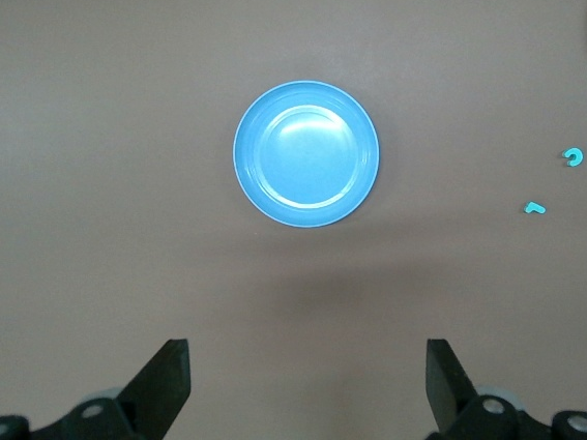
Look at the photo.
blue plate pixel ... (306, 153)
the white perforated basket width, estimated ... Not found
